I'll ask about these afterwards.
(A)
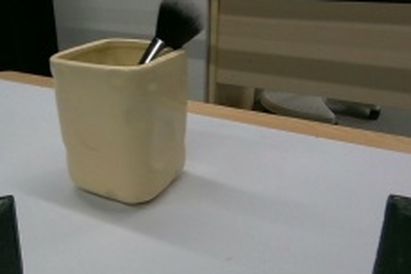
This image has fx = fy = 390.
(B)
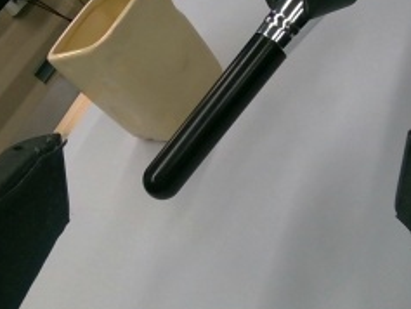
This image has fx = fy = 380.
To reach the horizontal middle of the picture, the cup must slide right.
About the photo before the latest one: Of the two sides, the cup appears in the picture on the left.
